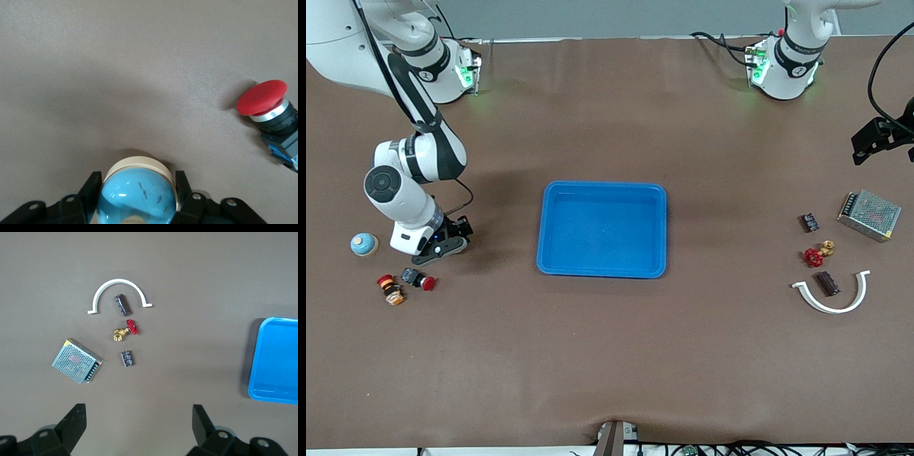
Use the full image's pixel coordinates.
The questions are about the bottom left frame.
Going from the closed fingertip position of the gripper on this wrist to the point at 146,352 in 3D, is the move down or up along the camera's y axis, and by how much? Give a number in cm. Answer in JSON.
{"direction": "up", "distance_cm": 4.1}

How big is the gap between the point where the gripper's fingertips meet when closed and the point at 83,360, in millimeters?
446

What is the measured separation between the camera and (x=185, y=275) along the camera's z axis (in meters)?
0.552

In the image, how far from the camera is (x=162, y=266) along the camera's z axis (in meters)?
0.550

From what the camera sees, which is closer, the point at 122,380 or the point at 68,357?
the point at 68,357

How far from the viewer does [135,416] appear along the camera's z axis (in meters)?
0.625

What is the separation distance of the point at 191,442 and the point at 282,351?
42.9 centimetres

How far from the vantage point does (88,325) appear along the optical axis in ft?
1.917

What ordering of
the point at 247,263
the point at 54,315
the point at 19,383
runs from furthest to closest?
the point at 19,383
the point at 54,315
the point at 247,263

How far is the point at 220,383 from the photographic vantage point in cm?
59.9

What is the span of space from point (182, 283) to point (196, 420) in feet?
1.609

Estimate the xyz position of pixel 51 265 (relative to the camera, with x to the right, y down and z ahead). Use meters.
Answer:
(-0.311, -0.252, 0.559)

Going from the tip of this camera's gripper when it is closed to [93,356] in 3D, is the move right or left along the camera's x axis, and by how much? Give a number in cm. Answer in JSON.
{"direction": "left", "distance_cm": 16.9}

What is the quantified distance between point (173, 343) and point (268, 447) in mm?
496

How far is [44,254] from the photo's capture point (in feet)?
1.822

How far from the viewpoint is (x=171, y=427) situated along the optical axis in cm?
62.7

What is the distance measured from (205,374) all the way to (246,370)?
0.436 ft

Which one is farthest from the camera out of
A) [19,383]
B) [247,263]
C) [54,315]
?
[19,383]

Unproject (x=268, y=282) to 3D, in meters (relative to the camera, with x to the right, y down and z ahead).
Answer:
(0.361, -0.194, 0.547)

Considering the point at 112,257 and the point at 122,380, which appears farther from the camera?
the point at 122,380

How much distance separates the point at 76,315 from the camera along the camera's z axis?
58.1 cm

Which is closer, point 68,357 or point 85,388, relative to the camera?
point 68,357

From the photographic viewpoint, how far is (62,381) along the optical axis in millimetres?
615

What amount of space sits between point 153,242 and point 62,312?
358 millimetres

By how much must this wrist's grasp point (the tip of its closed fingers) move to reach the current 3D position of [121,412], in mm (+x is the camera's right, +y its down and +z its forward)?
(-89, 168, 461)

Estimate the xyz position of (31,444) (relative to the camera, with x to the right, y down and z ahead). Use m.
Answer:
(-0.065, 0.053, 0.098)

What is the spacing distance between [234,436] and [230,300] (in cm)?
53.4
